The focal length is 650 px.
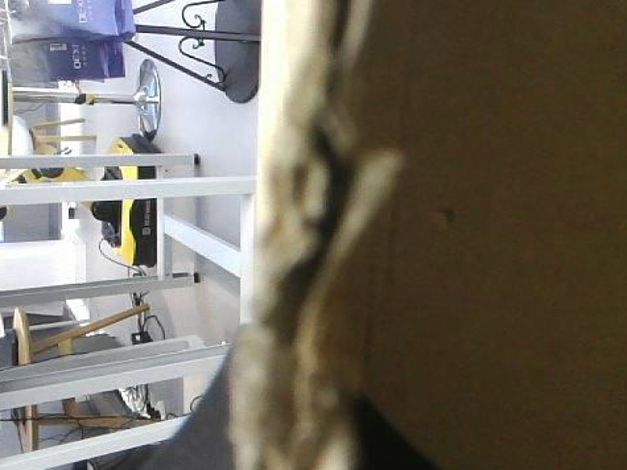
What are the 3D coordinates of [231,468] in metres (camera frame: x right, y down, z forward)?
(-0.009, 0.026, 0.074)

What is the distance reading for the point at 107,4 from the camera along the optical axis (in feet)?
9.526

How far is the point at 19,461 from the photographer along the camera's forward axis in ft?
7.741

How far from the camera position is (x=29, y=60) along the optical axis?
300.9cm

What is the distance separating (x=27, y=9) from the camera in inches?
109.78

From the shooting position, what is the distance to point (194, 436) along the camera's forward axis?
0.265 feet

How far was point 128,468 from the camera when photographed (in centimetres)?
284.2

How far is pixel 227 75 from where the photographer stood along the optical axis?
3428 millimetres

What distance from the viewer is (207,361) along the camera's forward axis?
9.790ft

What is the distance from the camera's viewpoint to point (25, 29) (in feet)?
9.260

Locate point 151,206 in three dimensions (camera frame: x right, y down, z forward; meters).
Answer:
(-1.163, -0.203, 4.611)

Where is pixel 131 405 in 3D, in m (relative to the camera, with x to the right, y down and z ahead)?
(-1.308, 1.225, 4.705)
